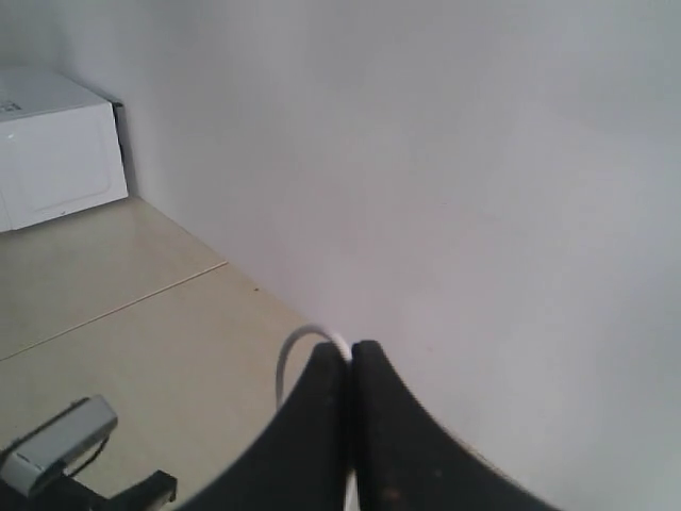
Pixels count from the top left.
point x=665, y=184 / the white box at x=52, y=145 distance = 115.9 centimeters
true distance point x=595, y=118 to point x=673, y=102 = 6.3 centimeters
